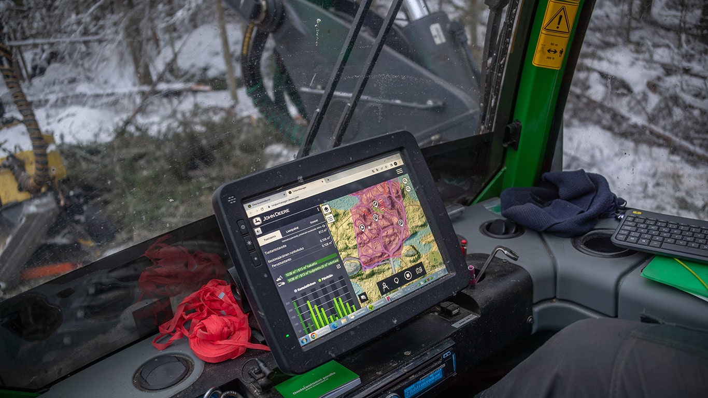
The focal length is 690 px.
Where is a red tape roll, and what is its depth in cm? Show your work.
Position in the image: (210, 324)
Edge pixels: (164, 323), (268, 349)
Size in pixels = sqrt((268 - 164)^2 + (349 - 323)^2) = 107 px
True size ≈ 16.1 cm
Depth = focal length * true size / size in pixels = 690 * 16.1 / 107 = 103.8 cm
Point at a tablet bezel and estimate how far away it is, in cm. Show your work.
Position in the image: (263, 278)
Edge pixels: (244, 288), (442, 203)
Size in pixels = sqrt((442 - 244)^2 + (288 - 203)^2) = 215 px
True size ≈ 27.7 cm
Depth = focal length * true size / size in pixels = 690 * 27.7 / 215 = 88.9 cm
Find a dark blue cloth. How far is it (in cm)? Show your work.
Position in the image: (561, 203)
Edge pixels: (501, 208), (620, 199)
Size in pixels = sqrt((620 - 501)^2 + (208 - 199)^2) = 119 px
True size ≈ 22.3 cm
Depth = focal length * true size / size in pixels = 690 * 22.3 / 119 = 129.3 cm
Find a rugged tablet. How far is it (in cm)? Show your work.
Position in the image: (340, 246)
Edge pixels: (242, 285), (442, 204)
Size in pixels = sqrt((442 - 242)^2 + (285 - 204)^2) = 216 px
True size ≈ 28.4 cm
Depth = focal length * true size / size in pixels = 690 * 28.4 / 216 = 90.7 cm
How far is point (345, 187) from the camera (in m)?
0.929
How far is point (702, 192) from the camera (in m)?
1.244
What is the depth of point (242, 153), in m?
1.099
